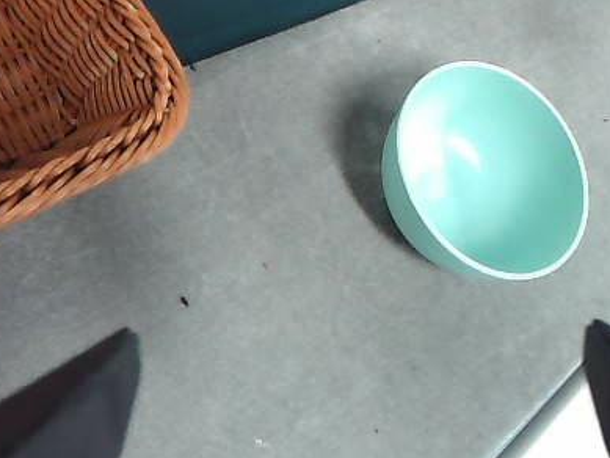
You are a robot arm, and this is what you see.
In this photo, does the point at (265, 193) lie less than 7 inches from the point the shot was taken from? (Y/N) N
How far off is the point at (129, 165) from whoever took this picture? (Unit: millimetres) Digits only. 284
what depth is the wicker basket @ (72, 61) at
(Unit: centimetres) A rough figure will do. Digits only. 32
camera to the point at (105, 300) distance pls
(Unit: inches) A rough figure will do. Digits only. 13
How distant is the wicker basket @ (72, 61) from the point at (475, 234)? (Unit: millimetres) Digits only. 230
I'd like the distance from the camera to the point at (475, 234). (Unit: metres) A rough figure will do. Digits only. 0.40
